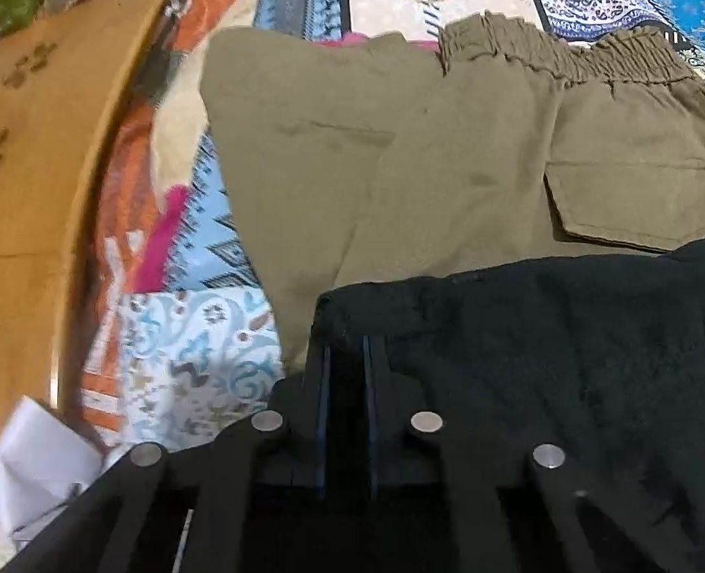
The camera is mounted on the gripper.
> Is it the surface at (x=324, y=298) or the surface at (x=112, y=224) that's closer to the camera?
the surface at (x=324, y=298)
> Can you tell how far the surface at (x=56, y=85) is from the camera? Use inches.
about 10.0 inches
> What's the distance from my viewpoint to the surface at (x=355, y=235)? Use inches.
about 5.6 inches
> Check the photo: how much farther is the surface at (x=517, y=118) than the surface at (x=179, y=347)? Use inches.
about 0.9 inches
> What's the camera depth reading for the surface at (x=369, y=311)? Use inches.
about 4.5 inches
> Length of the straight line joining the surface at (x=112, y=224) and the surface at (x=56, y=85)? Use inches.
about 6.7 inches
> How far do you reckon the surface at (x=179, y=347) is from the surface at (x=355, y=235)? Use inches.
about 3.0 inches
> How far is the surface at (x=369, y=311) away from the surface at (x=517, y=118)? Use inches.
about 4.5 inches
